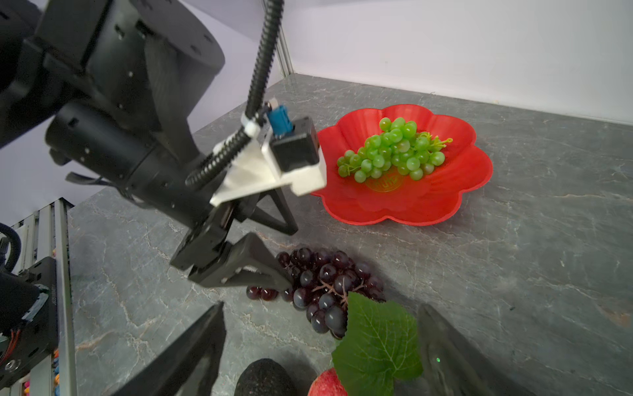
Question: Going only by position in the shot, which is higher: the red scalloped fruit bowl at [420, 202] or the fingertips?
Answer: The red scalloped fruit bowl at [420, 202] is higher in the shot.

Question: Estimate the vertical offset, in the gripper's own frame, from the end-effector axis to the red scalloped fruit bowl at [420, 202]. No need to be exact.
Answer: It's 0.06 meters down.

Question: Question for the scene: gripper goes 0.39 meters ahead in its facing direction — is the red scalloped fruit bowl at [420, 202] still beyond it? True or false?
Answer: false

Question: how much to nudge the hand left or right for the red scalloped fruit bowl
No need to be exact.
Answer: My estimate is 0.14 meters to the right.

